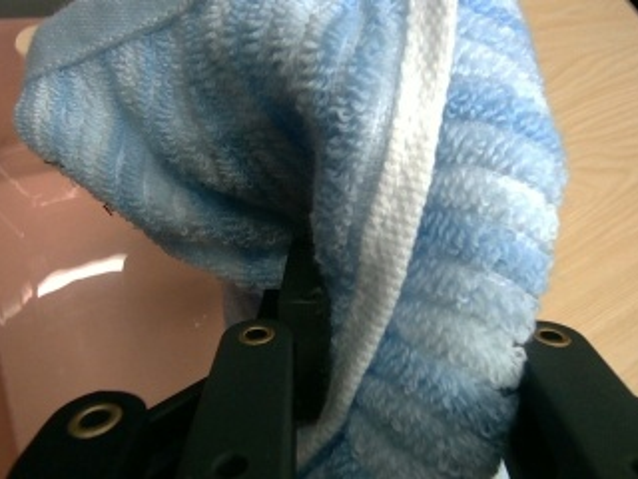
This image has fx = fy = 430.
Tell me the distance between the camera and point (36, 212).
a: 229 mm
b: 141 mm
c: 371 mm
d: 602 mm
Answer: a
What distance is point (509, 164) from the camera at?
a: 330 mm
b: 65 mm
c: 112 mm
d: 193 mm
Answer: b
Depth reading at point (30, 126)?
a: 170 mm
b: 91 mm
c: 317 mm
Answer: b
Depth of point (585, 310) from the viewer?
a: 309 mm
b: 553 mm
c: 173 mm
d: 96 mm
Answer: a
Camera-to-point (473, 226) range?
a: 30 mm
b: 65 mm
Answer: b
